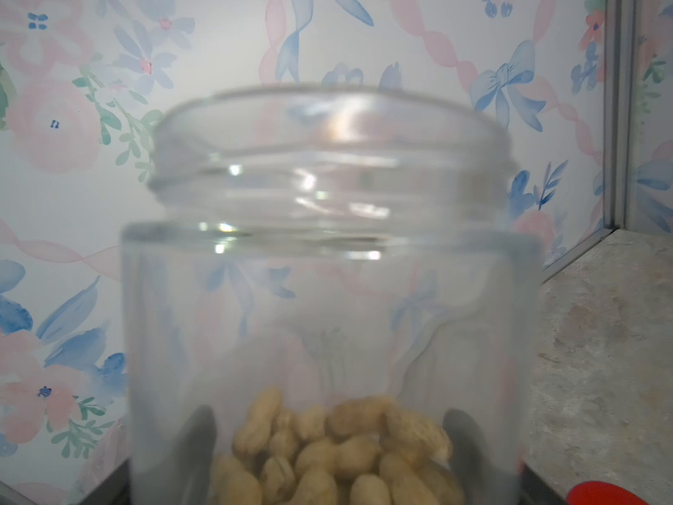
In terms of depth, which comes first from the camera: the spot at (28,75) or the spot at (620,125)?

the spot at (28,75)

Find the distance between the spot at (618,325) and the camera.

roughly 481 mm

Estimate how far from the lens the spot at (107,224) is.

roughly 339 mm

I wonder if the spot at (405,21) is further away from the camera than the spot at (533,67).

no

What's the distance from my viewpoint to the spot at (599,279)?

roughly 563 mm

